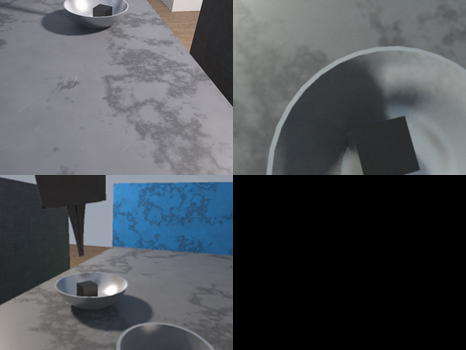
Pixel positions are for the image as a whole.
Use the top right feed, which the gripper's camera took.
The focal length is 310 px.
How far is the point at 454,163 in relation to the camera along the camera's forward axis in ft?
0.792

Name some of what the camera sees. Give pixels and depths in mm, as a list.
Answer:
- cube [382, 150]: 206 mm
- bowl [448, 146]: 245 mm

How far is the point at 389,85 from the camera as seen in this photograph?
241mm

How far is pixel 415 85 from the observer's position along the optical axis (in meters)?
0.240

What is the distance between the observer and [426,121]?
0.250 metres

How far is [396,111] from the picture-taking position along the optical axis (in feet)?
0.825

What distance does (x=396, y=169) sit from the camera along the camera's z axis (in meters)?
0.204
